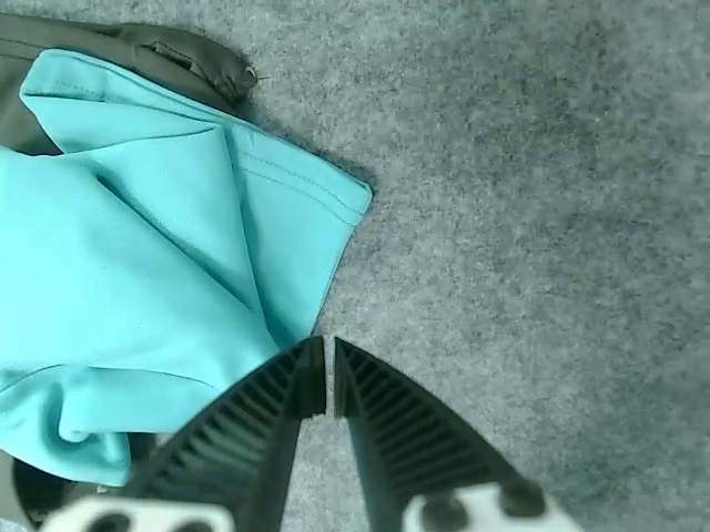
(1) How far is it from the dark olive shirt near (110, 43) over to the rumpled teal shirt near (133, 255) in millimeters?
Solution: 75 mm
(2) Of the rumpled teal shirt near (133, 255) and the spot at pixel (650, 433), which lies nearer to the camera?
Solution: the rumpled teal shirt near (133, 255)
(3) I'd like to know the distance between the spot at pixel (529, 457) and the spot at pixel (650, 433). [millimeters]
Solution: 47 mm
